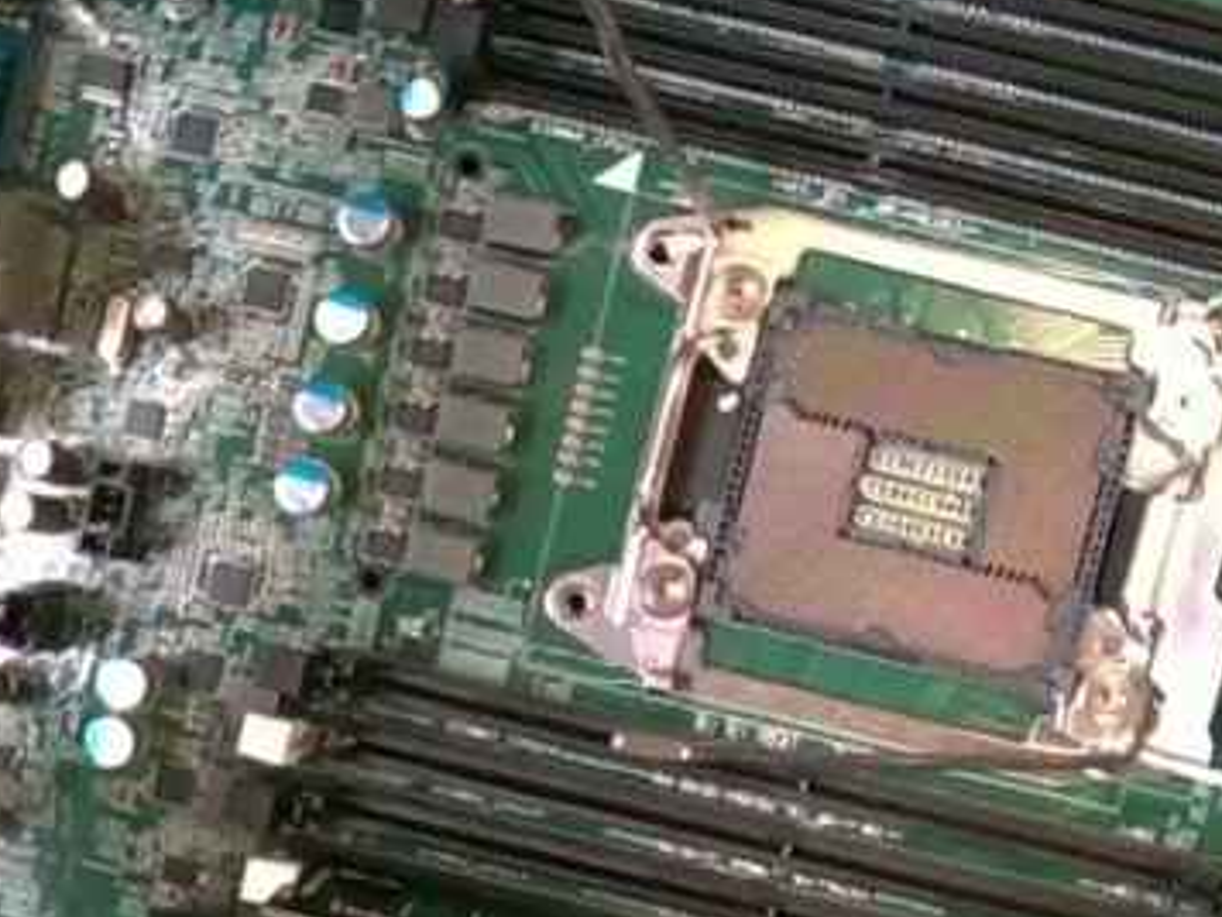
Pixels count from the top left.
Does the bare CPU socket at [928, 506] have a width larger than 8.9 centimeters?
no
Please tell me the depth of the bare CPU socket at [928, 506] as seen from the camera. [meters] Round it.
Around 0.21 meters.
